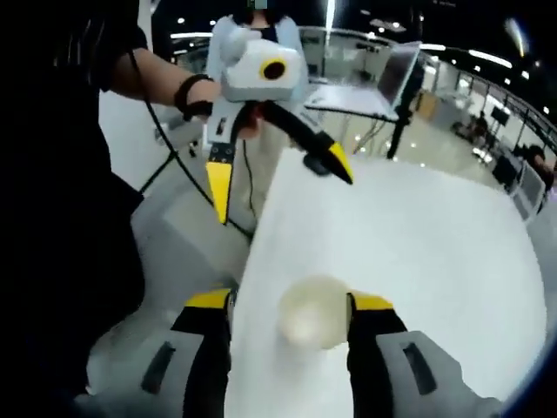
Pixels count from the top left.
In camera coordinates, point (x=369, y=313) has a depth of 79 millimetres.
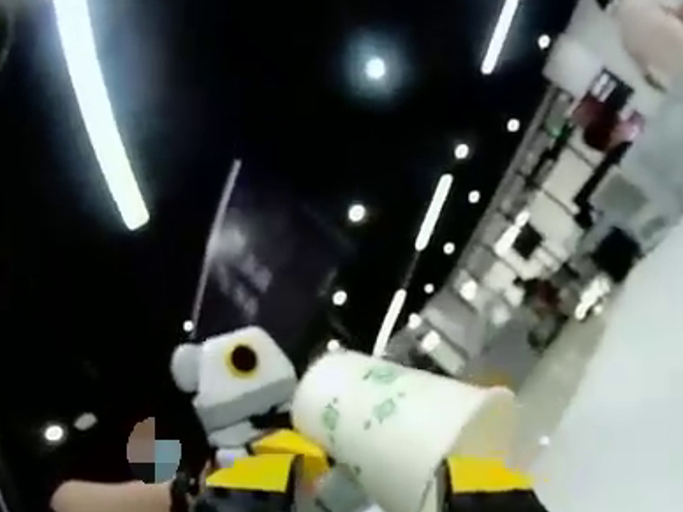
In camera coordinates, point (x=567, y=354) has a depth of 3740 millimetres.
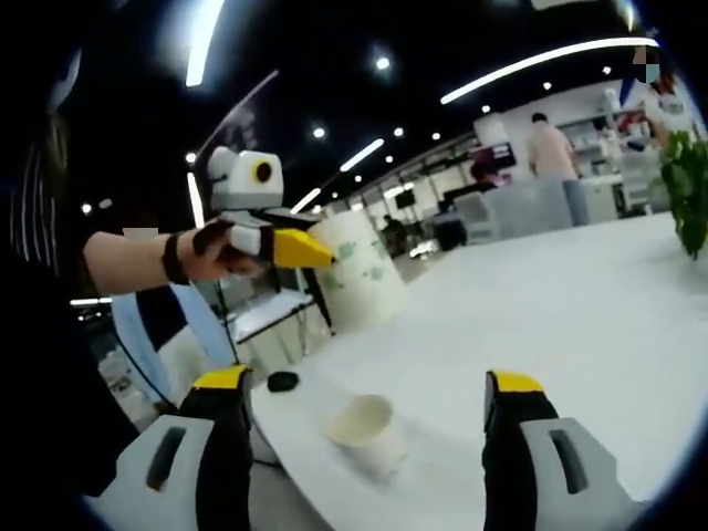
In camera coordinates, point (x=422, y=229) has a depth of 5607 millimetres.
